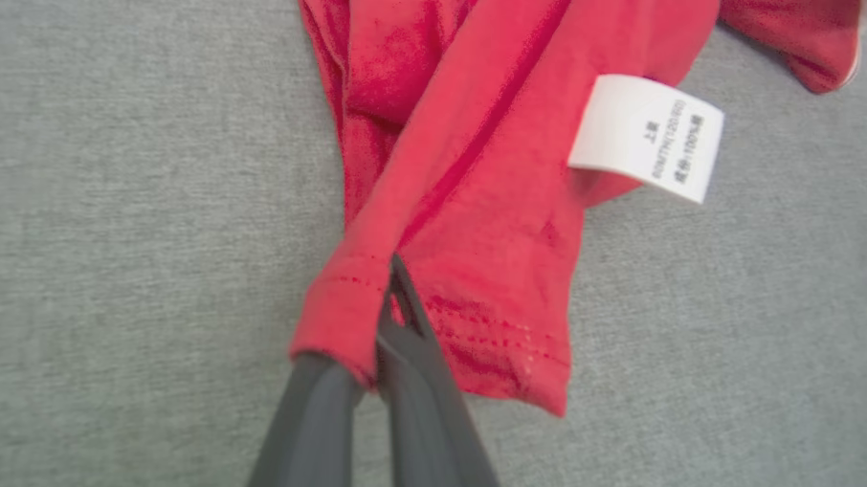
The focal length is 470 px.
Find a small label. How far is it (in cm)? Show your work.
Location: (649, 128)
Edges: (584, 115), (716, 153)
Apparent span = √((716 - 584)² + (153 - 115)²) = 137 px
True span ≈ 3.2 cm
Distance = focal length × true span / apparent span = 470 × 3.2 / 137 = 11.0 cm
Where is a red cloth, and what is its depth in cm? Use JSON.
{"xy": [462, 58], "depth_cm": 11.9}
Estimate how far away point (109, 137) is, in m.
0.13
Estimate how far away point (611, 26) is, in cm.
12.7
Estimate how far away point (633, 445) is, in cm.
13.7
